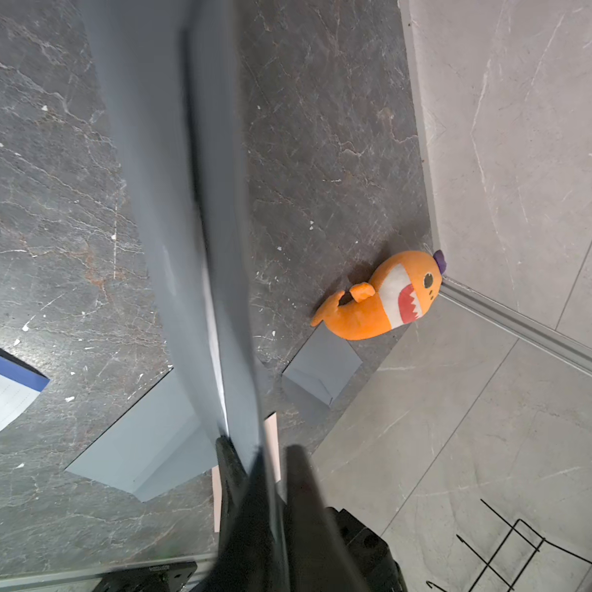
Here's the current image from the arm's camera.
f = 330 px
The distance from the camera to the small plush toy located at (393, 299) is 509 mm.
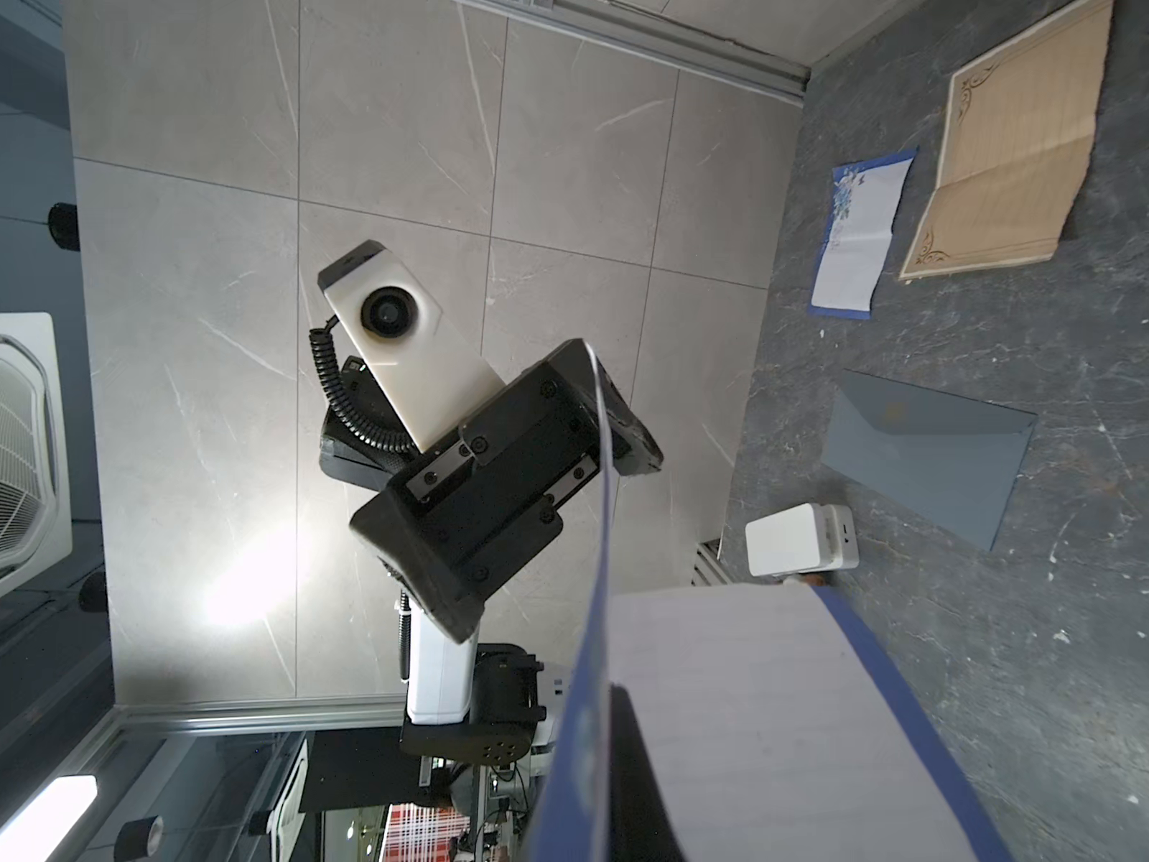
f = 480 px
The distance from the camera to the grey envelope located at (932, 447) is 453 mm.
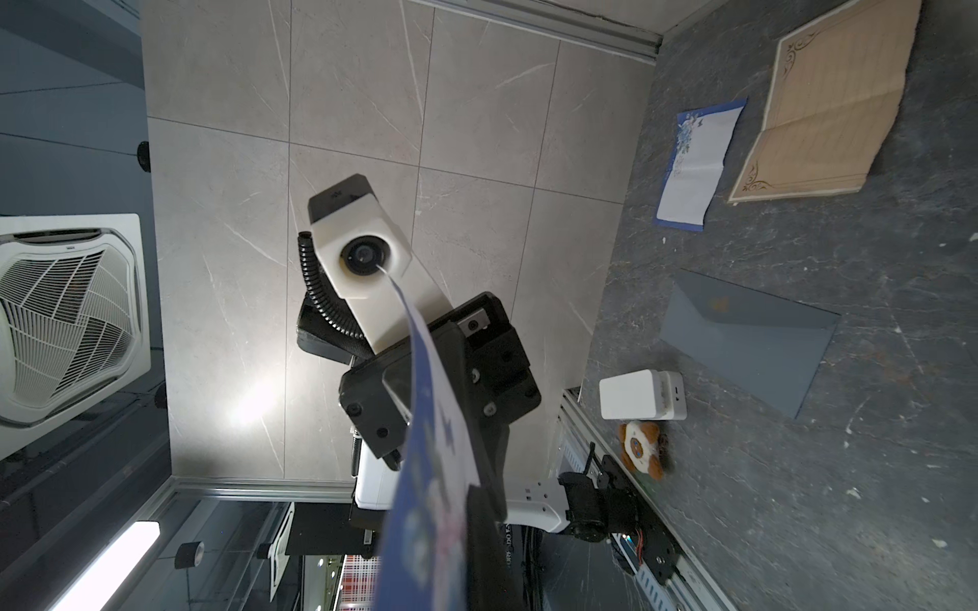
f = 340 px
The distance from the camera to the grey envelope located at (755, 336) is 408 mm.
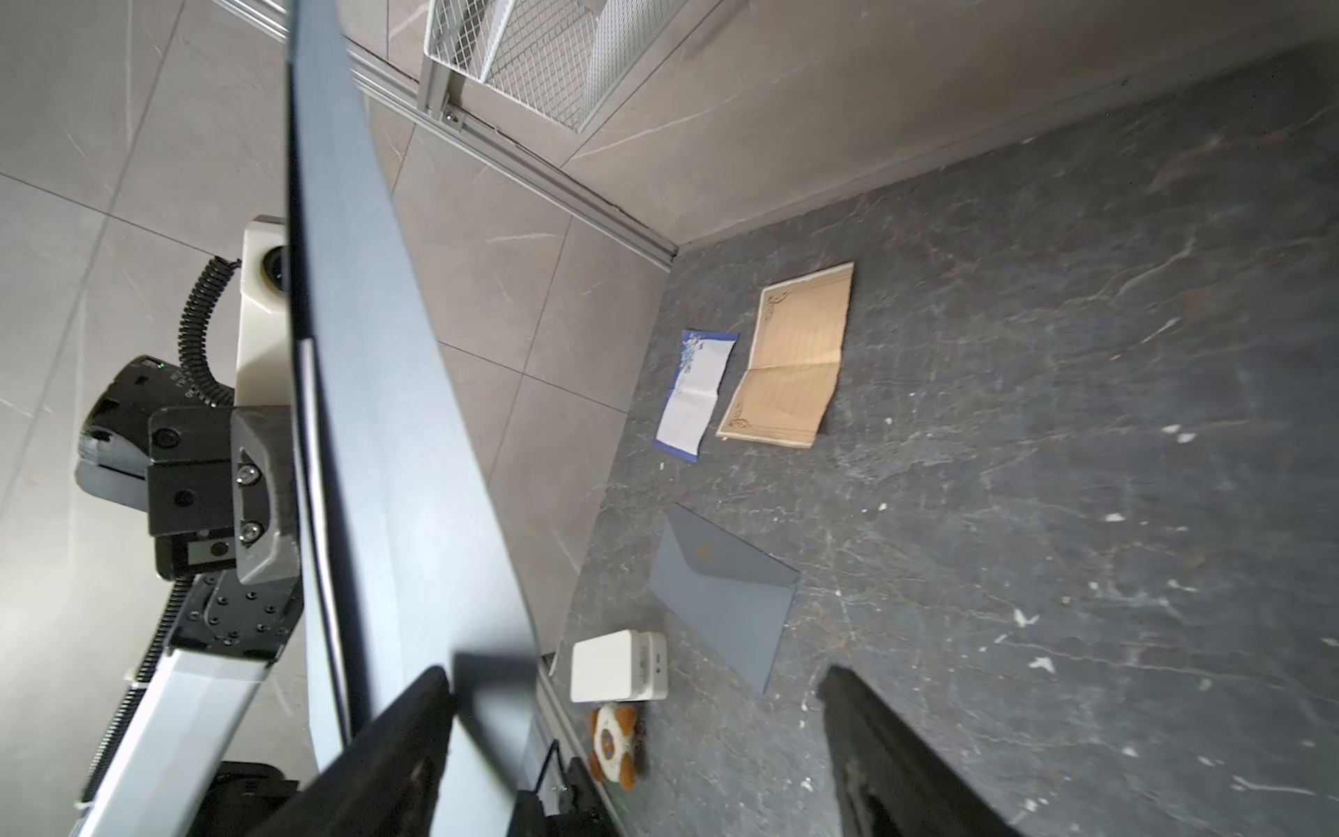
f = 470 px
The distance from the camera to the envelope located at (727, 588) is 502 mm.
